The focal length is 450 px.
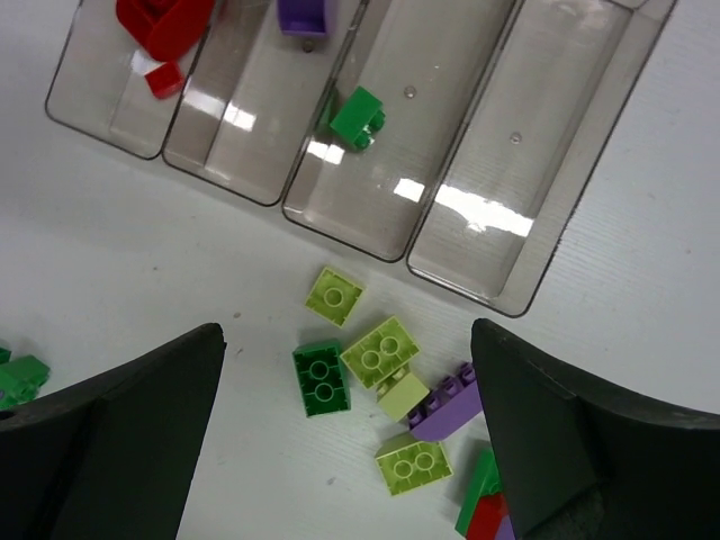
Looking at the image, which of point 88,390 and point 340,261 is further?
point 340,261

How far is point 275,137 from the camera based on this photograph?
317 mm

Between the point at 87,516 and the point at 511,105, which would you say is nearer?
the point at 87,516

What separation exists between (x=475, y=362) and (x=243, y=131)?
0.248m

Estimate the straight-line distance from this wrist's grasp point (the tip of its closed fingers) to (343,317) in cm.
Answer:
15.6

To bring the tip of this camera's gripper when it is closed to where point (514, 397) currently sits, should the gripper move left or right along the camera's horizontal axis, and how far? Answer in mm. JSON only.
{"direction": "right", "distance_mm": 42}

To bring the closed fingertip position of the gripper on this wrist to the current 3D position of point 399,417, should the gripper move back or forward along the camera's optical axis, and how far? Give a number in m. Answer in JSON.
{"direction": "forward", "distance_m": 0.147}

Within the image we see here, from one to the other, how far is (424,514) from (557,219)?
0.238 m

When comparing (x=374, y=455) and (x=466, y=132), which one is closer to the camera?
(x=466, y=132)

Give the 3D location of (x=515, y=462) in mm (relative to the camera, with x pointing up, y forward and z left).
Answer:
(-46, 107, -37)

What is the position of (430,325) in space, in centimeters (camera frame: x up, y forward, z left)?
(-3.8, 32.2, -4.9)

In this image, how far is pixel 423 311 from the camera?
0.321 metres

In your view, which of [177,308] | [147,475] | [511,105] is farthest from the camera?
[177,308]

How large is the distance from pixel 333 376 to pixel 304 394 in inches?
0.93

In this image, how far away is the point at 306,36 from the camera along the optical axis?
0.308 meters

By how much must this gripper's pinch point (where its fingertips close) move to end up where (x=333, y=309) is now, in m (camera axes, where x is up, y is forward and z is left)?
(-0.006, 0.156, 0.014)

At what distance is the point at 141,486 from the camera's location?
9.3 cm

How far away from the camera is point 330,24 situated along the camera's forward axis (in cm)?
28.5

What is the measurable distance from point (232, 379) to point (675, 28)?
396mm

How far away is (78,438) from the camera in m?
0.073

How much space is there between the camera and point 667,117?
30.2cm

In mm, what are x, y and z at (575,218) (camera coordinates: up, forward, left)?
(38, 311, -150)

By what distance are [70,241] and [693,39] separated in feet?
1.521

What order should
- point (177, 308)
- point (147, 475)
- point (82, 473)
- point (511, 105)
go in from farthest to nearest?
point (177, 308) > point (511, 105) > point (147, 475) > point (82, 473)

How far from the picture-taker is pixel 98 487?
79 mm

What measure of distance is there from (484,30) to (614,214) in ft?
0.513

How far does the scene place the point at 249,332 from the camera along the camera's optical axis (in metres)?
0.329
